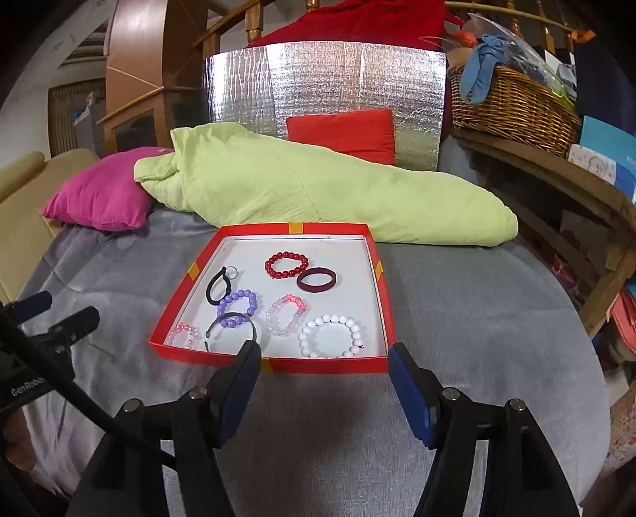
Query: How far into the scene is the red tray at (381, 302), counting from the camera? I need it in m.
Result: 0.288
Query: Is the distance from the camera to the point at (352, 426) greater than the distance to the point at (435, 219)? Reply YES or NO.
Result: NO
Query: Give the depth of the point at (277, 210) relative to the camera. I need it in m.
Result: 0.435
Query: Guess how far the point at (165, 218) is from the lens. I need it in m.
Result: 0.501
